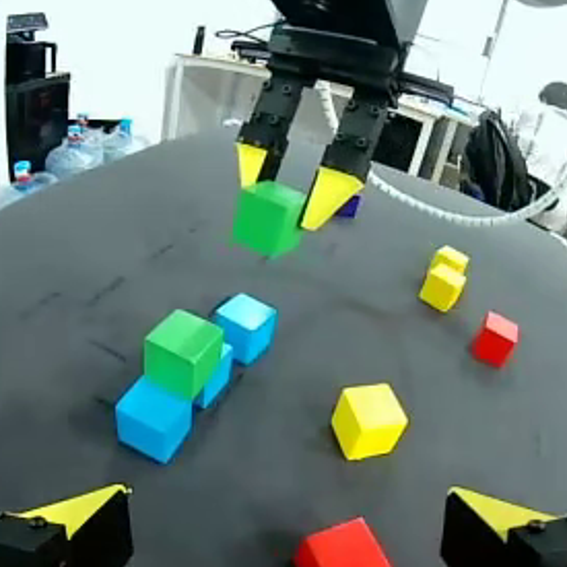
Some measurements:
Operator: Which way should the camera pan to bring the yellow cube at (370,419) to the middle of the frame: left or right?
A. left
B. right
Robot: B. right
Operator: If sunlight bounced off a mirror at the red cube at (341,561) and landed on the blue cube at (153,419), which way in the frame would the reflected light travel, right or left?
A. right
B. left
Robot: B. left
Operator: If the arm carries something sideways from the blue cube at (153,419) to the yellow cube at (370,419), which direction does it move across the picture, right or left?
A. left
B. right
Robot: B. right
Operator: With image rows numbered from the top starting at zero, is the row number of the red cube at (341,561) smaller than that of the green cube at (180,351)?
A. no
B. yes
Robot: A. no
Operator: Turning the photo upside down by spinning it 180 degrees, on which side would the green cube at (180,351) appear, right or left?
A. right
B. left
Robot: A. right
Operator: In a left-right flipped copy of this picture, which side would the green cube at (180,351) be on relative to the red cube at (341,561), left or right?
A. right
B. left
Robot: A. right
